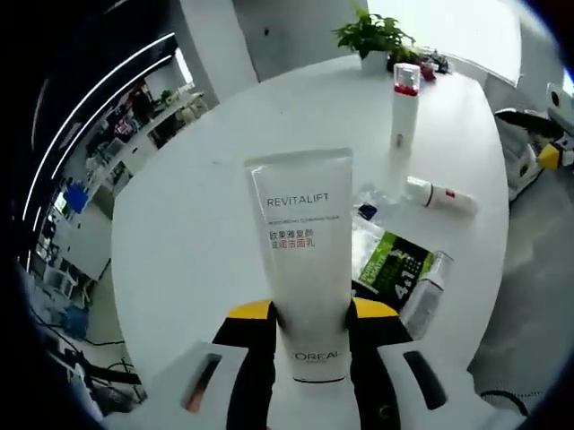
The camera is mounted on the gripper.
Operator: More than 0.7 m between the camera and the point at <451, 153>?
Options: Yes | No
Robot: No
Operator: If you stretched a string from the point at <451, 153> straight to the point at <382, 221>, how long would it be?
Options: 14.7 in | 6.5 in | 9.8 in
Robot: 9.8 in
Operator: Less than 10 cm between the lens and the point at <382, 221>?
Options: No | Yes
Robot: No
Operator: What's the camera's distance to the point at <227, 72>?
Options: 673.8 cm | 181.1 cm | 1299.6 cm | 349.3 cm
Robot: 181.1 cm
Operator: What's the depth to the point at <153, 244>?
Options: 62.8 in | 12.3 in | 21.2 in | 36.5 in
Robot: 12.3 in
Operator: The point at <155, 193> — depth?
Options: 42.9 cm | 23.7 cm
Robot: 42.9 cm
